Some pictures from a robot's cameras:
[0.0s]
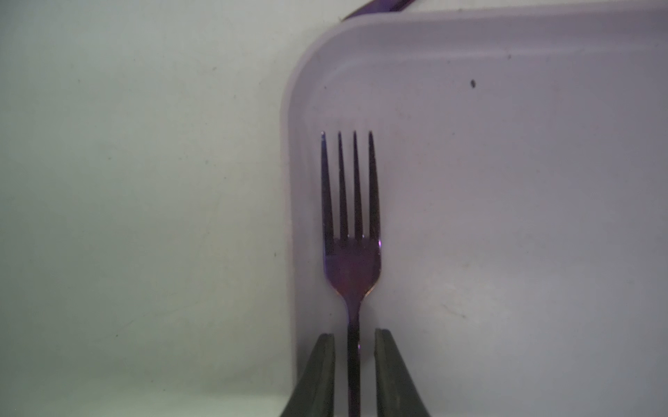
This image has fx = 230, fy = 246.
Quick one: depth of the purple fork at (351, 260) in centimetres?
9.4 centimetres or so.
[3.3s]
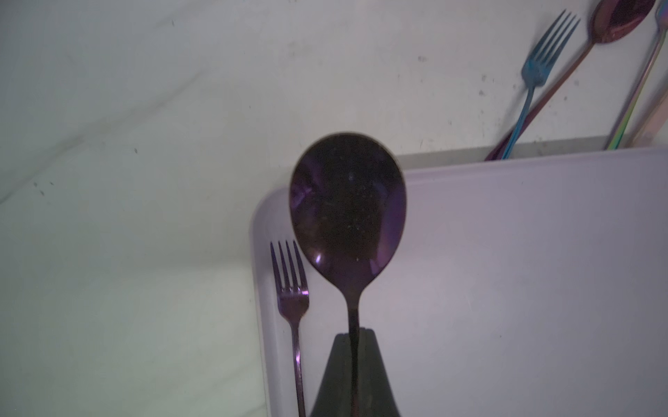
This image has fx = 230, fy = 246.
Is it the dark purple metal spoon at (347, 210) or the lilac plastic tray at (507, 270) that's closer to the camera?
The dark purple metal spoon is closer.
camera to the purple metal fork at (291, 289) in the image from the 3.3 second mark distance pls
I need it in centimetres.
That's 18.1 centimetres.
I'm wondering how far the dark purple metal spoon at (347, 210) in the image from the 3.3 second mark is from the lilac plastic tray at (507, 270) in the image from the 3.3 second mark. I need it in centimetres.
Best guess: 18.6 centimetres.
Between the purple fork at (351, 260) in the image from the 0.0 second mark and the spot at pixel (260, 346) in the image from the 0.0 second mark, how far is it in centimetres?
approx 5.6 centimetres
